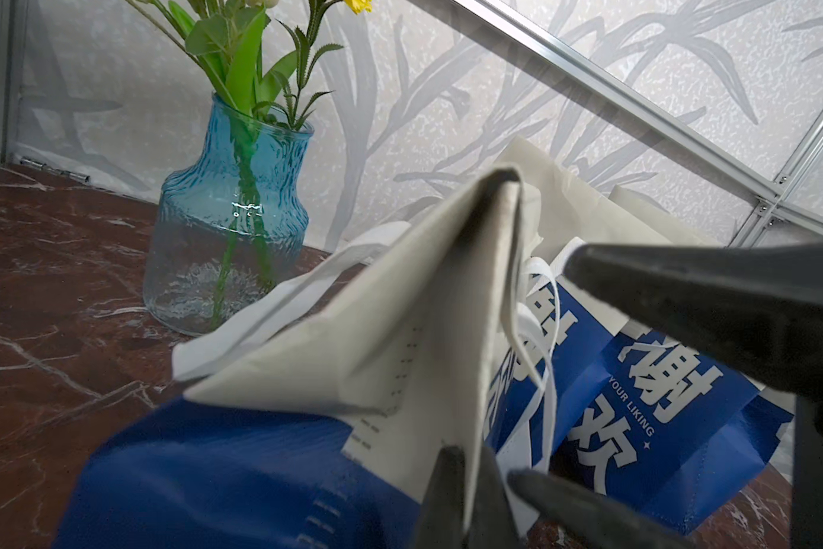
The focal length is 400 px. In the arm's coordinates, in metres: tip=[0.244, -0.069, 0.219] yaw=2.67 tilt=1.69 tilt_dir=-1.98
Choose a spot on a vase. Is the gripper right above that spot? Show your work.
Vase: at (230, 228)
Where the gripper would land: below the picture
Error right in the picture ≈ -0.174 m
Error up in the picture ≈ 0.251 m
Picture right, in the arm's axes = (cos(yaw), sin(yaw)) = (cos(2.67), sin(2.67)) = (-0.891, 0.454)
Picture up, in the arm's axes = (-sin(yaw), cos(yaw)) = (-0.454, -0.891)
Move = error right × picture right + error up × picture up = -0.174 × (-0.891, 0.454) + 0.251 × (-0.454, -0.891) = (0.041, -0.303) m
Goal = tip + move = (0.244, -0.069) + (0.041, -0.303) = (0.285, -0.372) m
Distance to move = √(0.041² + (-0.303)²) = 0.306 m
Lined up (within 0.02 m)? 0.306 ≥ 0.02, so no
